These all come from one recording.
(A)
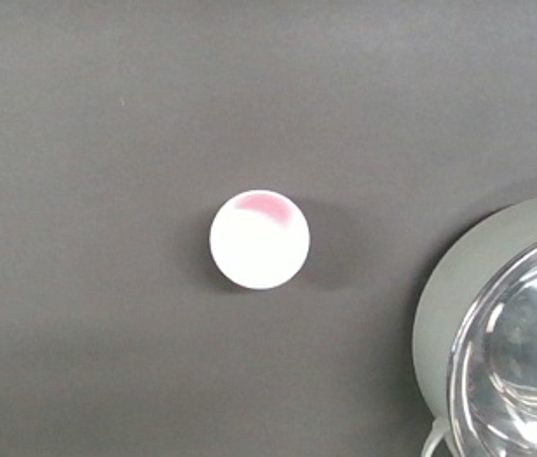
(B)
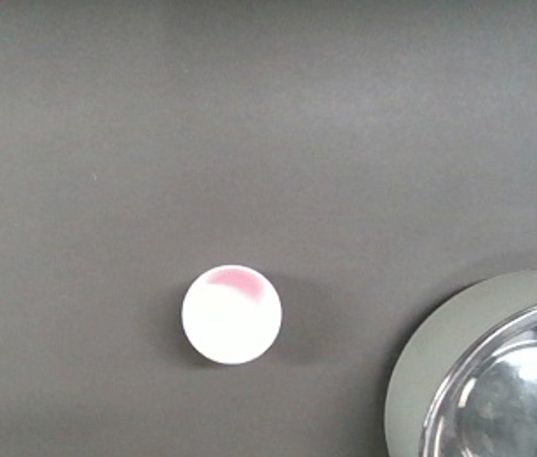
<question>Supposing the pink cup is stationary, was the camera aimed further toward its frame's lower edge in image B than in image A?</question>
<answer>No.</answer>
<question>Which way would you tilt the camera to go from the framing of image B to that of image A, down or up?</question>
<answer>Down.</answer>
